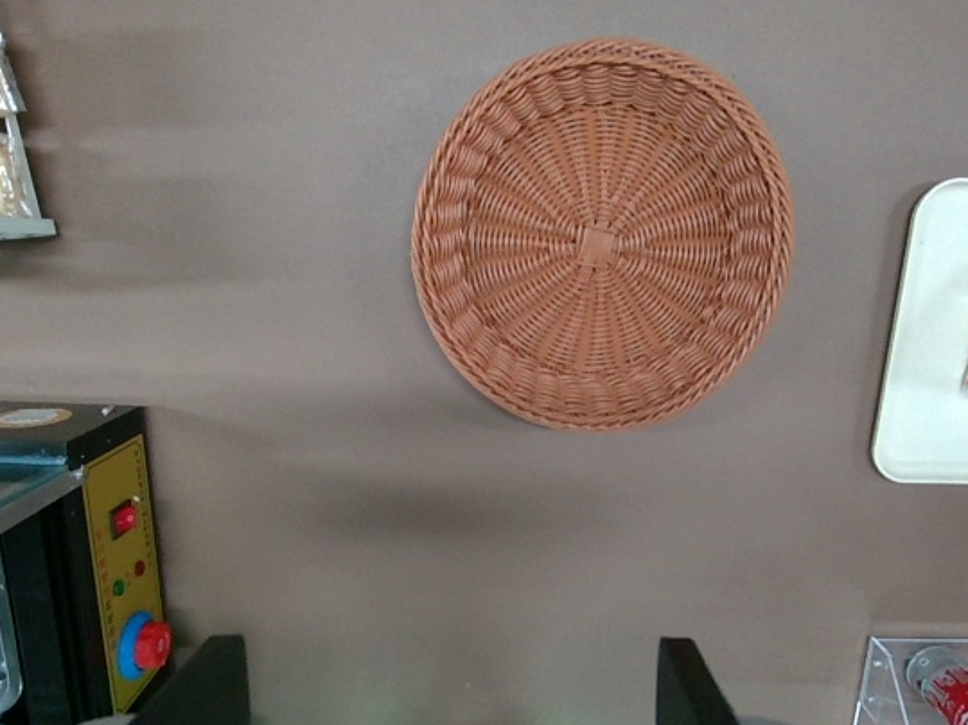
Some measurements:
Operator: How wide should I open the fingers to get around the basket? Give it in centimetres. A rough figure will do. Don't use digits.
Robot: twenty-nine centimetres
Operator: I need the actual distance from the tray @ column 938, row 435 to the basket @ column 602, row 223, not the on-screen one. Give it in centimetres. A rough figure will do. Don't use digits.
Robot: thirty-seven centimetres
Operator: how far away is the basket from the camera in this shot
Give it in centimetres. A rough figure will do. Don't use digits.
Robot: fifty-seven centimetres
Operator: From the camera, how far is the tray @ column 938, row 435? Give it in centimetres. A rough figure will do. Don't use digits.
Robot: sixty-three centimetres
